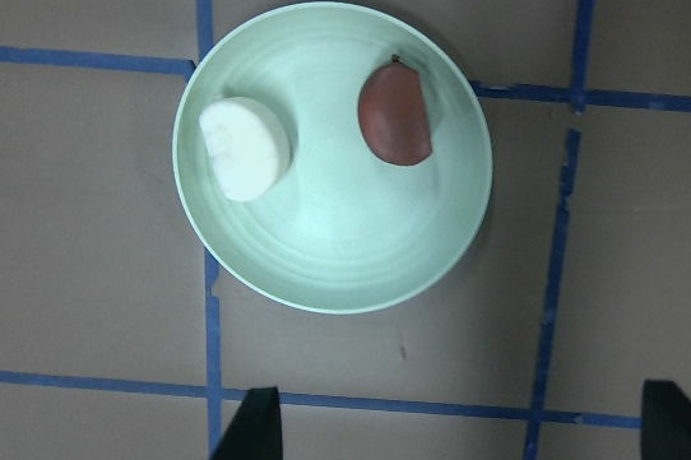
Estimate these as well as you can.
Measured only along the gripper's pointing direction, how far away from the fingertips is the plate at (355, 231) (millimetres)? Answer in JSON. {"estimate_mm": 247}
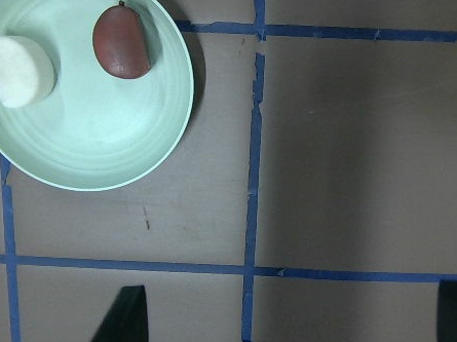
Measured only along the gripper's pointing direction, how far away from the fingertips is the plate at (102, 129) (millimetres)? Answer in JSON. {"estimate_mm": 293}
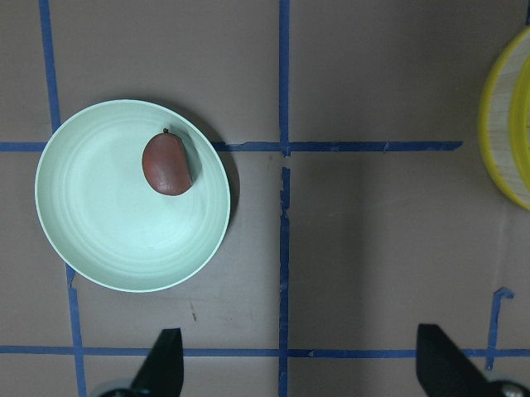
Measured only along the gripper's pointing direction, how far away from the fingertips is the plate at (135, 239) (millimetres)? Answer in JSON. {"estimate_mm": 261}
